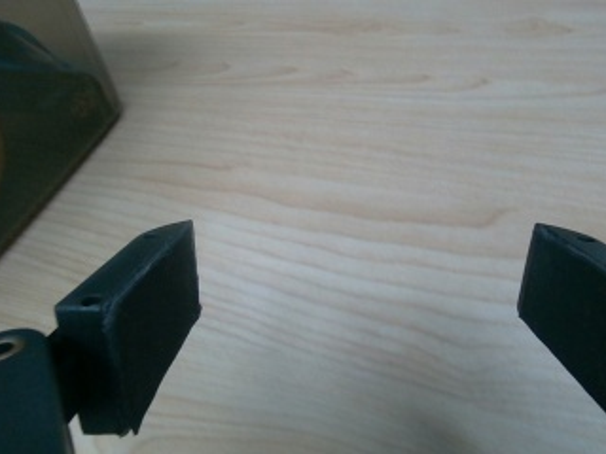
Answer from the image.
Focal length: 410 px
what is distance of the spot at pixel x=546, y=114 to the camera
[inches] 8.1 inches
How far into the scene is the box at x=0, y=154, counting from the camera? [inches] 7.7 inches
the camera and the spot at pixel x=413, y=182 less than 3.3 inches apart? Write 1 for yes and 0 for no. 0
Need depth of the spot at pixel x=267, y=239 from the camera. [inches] 7.2 inches
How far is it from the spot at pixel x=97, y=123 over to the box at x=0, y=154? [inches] 2.4 inches
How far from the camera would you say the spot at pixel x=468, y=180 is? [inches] 7.3 inches
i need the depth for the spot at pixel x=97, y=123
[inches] 9.7 inches
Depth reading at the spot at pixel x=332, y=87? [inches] 9.8 inches
